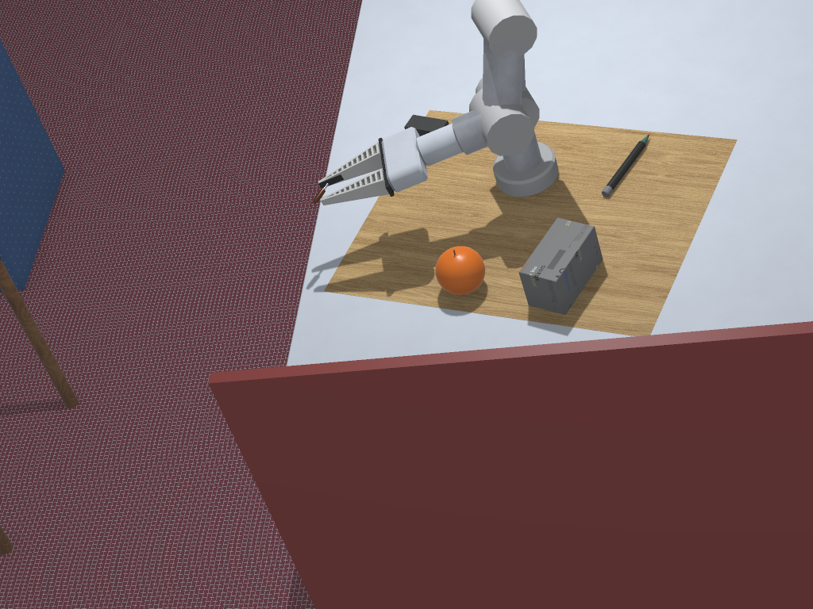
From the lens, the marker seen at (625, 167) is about 3.20 meters away.
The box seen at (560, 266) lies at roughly 3.00 meters from the camera.
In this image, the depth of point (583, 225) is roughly 3.04 meters.
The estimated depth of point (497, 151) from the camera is 3.08 meters.
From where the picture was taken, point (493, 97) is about 3.06 meters away.
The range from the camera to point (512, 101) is 3.06 meters.
